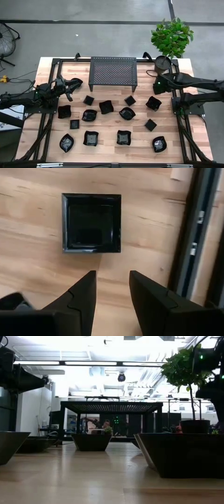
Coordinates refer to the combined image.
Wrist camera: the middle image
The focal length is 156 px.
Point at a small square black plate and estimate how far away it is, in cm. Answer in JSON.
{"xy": [91, 224], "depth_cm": 17.7}
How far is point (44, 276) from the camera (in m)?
0.177
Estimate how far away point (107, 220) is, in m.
0.178
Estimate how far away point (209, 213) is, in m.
0.174
